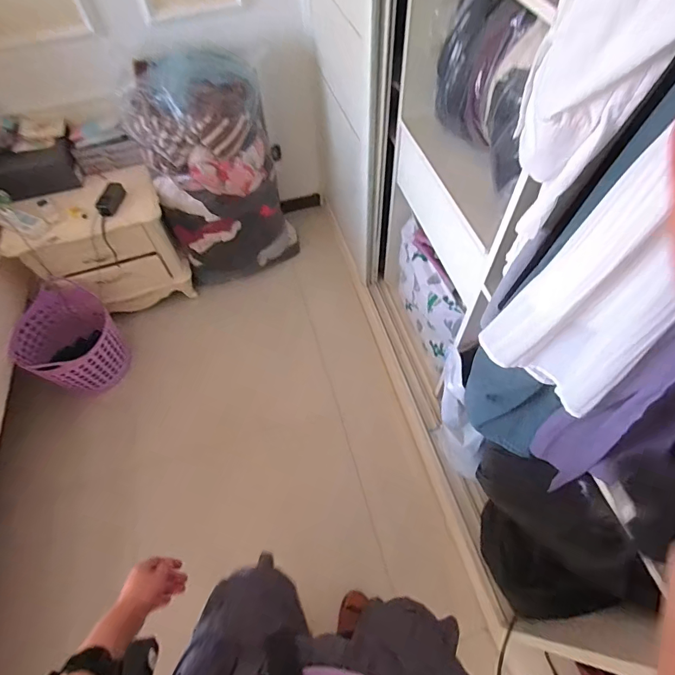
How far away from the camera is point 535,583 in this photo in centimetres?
107.7

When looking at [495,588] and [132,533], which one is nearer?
[495,588]

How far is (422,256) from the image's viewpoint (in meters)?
1.34

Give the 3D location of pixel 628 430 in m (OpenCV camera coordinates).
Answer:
(0.443, 0.141, 0.630)

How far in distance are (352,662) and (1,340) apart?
1.62 metres

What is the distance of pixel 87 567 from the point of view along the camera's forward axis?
5.624ft

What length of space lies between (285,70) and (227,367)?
4.276 ft

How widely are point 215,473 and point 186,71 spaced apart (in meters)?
1.63

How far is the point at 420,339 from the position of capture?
5.194ft

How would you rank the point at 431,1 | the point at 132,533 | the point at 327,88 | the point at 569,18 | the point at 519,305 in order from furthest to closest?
the point at 132,533 > the point at 327,88 > the point at 431,1 > the point at 519,305 > the point at 569,18

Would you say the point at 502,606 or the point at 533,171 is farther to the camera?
the point at 502,606

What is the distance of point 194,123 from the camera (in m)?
1.42

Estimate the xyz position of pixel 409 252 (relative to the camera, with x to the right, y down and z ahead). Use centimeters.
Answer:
(24.8, -29.3, 142.6)

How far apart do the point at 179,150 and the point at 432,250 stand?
0.96 metres

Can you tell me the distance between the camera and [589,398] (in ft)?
2.02

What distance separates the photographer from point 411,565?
1.71 m

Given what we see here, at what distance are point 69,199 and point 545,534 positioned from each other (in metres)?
1.92

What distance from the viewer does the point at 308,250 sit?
2.31 meters

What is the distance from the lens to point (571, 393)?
25.39 inches

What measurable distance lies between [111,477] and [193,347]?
65.3 cm

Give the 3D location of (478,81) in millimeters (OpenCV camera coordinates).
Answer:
(293, -531, 856)

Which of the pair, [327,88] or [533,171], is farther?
[327,88]

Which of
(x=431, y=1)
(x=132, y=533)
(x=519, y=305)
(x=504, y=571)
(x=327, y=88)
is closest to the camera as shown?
(x=519, y=305)
